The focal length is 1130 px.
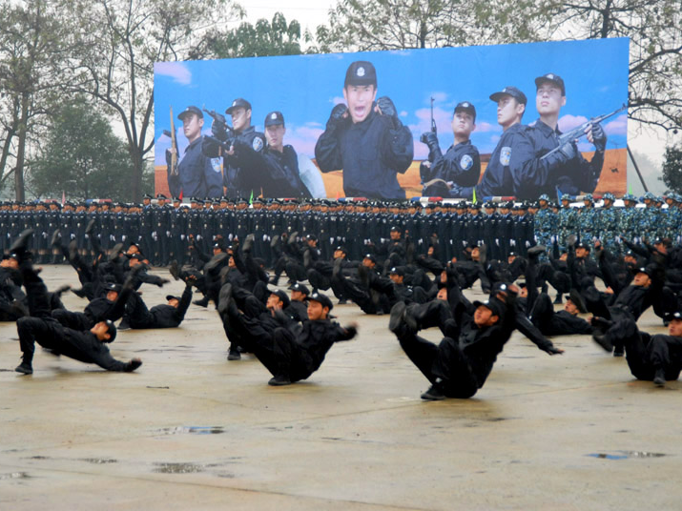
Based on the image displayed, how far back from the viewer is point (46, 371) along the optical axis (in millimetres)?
11890

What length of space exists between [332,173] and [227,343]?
22.7m

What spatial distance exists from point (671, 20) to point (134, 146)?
2341 centimetres

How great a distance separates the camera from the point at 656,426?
28.5 ft

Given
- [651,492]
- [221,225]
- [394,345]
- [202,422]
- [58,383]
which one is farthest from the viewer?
[221,225]

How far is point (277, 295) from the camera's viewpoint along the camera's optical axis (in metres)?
12.5

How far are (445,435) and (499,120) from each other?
2645 cm

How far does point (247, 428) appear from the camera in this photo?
866 centimetres

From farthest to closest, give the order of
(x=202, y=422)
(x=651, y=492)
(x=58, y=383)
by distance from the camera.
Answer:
(x=58, y=383) > (x=202, y=422) > (x=651, y=492)

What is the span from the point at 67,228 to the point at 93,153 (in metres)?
18.8

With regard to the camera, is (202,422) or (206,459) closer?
(206,459)

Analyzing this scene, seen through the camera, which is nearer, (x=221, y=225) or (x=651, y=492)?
(x=651, y=492)

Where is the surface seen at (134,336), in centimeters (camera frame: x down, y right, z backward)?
(111, -283, -1555)

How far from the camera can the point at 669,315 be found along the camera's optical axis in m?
15.8

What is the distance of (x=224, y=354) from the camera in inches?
537

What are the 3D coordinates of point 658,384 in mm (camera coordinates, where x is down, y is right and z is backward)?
(1229, 3020, -10798)

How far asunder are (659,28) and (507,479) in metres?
35.9

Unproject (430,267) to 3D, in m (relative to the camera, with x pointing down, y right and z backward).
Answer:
(0.16, 1.18, -14.97)

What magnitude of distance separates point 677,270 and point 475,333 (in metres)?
8.04

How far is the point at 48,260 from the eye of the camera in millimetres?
35094

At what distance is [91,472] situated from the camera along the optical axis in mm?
6992

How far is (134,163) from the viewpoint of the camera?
50.3m
